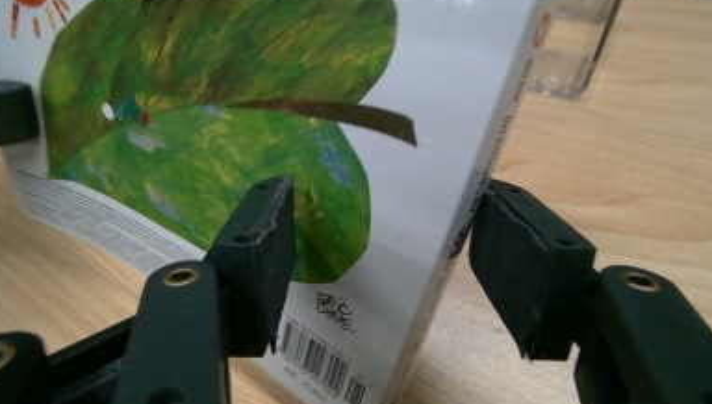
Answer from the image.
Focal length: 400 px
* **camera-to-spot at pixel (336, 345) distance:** 0.098 m
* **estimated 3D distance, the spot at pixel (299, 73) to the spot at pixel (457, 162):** 0.040 m
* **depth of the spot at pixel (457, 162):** 0.075 m
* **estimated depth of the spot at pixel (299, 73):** 0.088 m
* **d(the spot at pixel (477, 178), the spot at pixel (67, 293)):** 0.182 m
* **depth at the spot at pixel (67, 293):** 0.173 m
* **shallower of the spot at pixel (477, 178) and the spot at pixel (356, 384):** the spot at pixel (477, 178)
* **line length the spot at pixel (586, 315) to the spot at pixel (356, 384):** 0.055 m
